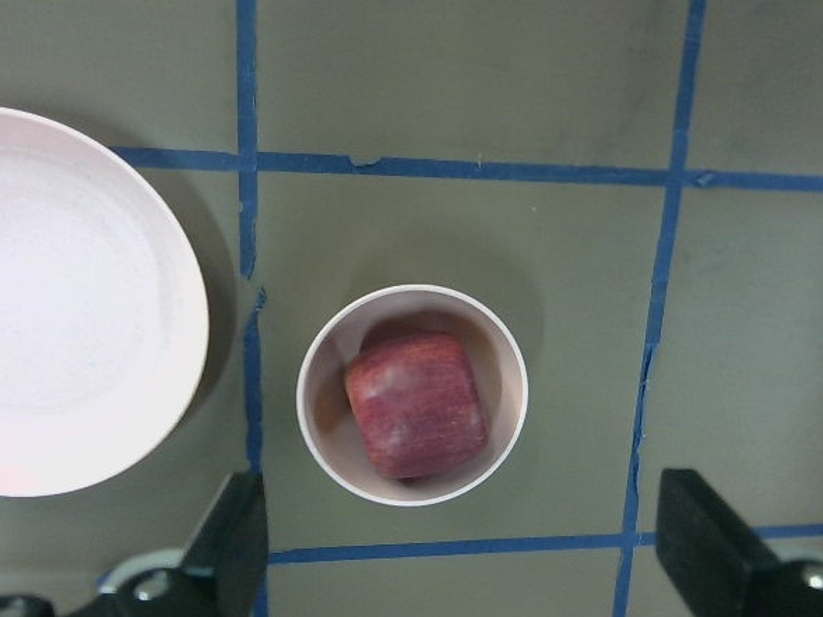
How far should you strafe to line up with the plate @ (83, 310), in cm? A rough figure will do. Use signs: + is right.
-19

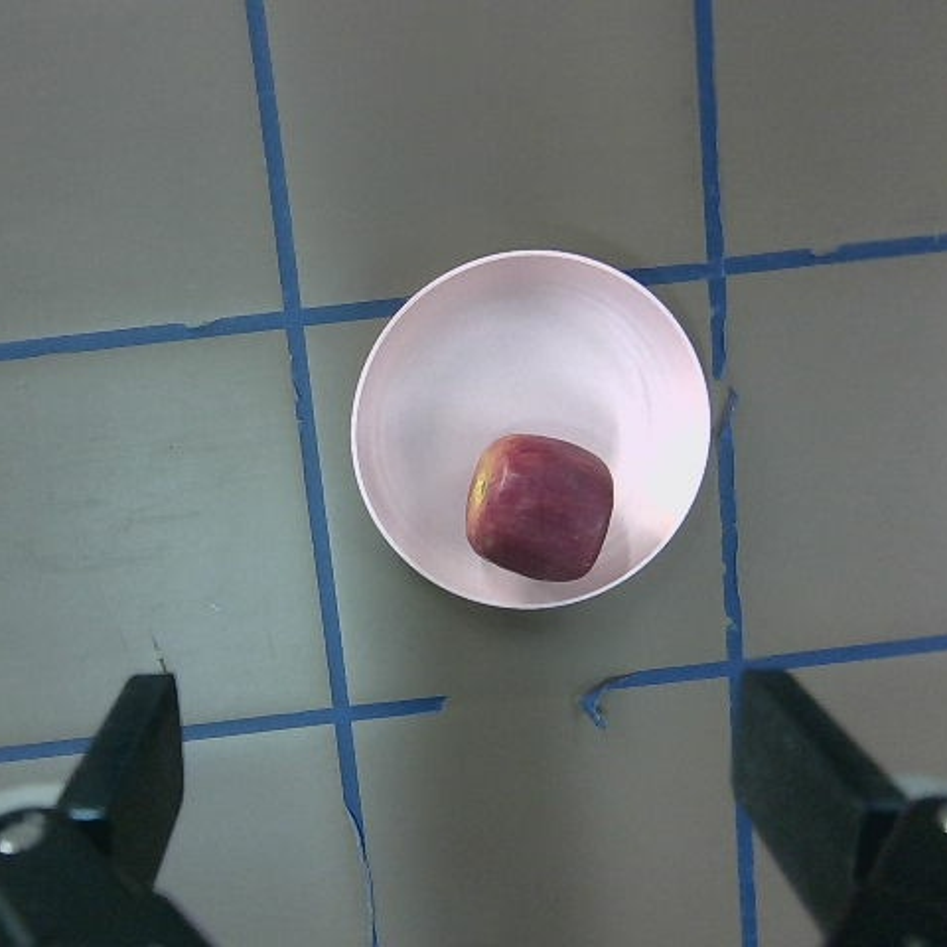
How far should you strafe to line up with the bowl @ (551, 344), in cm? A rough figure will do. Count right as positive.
7

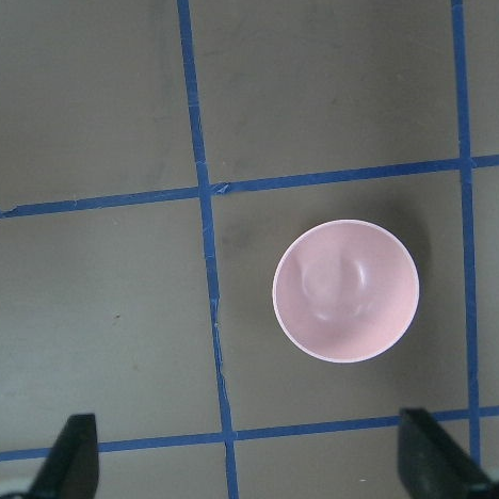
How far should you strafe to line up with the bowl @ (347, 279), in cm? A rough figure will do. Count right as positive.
11

